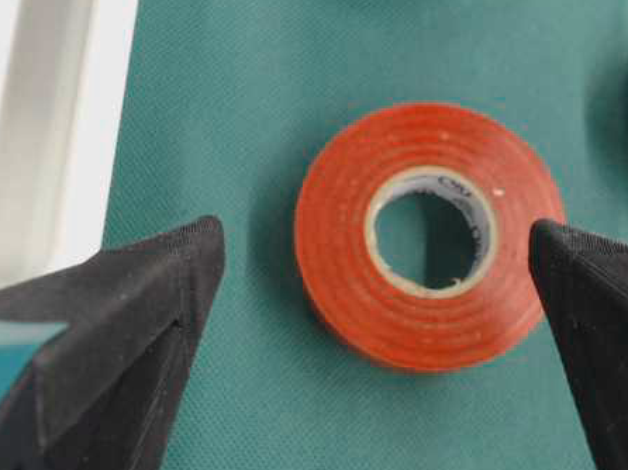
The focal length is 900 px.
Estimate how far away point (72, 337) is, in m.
0.10
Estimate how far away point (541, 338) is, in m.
0.25
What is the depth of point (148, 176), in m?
0.25
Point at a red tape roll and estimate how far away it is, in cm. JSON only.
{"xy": [449, 152], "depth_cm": 24.4}
